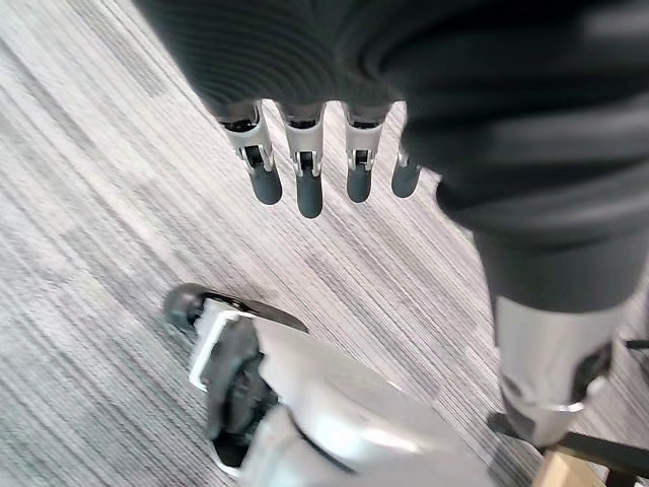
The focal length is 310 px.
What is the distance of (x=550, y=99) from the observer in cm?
4.0

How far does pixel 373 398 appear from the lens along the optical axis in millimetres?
119

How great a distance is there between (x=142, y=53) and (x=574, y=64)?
62.9cm

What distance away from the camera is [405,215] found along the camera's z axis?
0.556 meters

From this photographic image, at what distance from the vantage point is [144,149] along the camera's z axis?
18.24 inches

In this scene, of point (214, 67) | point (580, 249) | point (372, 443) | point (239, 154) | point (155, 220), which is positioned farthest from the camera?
point (155, 220)

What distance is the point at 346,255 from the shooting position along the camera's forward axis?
508mm

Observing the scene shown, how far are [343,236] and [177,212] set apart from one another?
258 millimetres

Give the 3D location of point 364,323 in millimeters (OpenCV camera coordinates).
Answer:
(49, 113, 493)

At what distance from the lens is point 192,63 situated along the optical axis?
0.067 metres

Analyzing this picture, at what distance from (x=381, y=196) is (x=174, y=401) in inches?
17.48

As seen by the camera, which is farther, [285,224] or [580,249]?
[285,224]

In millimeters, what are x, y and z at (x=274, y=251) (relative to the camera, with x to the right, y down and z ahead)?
(-95, -3, 480)

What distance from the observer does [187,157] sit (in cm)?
47.8

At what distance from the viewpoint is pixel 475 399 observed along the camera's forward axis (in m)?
0.527

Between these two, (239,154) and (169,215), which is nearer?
(239,154)

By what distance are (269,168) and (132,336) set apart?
0.384m

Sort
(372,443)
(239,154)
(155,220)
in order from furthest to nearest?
(155,220), (239,154), (372,443)

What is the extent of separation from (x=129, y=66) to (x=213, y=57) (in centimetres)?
56.2

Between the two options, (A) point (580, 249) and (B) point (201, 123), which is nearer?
(A) point (580, 249)

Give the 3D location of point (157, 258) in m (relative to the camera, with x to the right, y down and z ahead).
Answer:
(-0.255, 0.008, 0.441)

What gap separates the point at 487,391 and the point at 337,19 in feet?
2.046

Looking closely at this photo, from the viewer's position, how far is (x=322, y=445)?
10.5 centimetres
